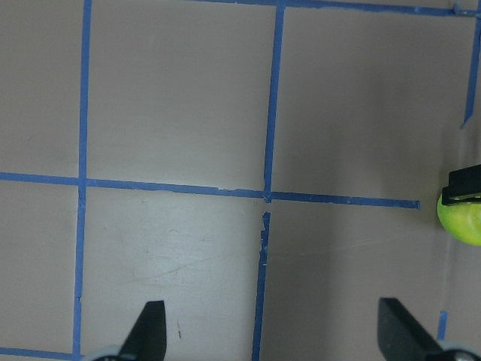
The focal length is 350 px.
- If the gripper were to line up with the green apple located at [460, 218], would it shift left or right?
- For the green apple located at [460, 218], it's right.
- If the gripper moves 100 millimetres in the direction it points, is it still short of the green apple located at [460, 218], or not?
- yes
